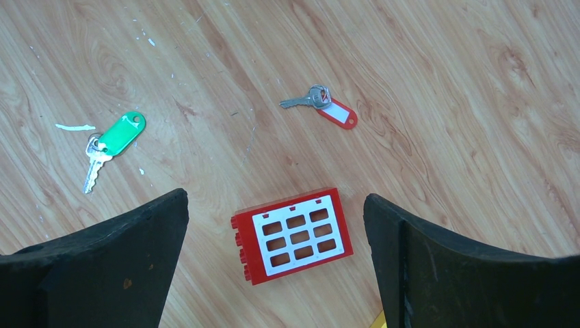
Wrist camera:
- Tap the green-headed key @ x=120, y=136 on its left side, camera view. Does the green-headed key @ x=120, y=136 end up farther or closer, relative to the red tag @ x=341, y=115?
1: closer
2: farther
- 1
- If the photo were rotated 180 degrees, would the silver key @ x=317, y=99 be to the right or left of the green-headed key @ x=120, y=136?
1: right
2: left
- 2
